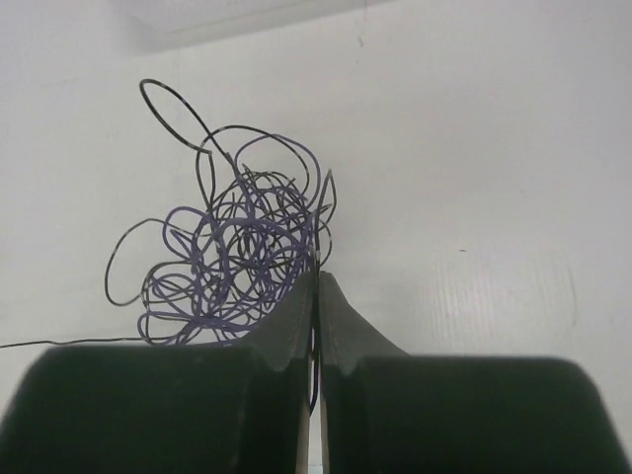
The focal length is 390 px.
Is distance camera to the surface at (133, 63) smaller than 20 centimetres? no
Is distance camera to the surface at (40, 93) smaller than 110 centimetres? yes
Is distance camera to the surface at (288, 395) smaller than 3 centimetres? no
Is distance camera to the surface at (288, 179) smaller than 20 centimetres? no
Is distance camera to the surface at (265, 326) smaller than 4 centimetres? no
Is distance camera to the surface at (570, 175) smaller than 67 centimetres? yes
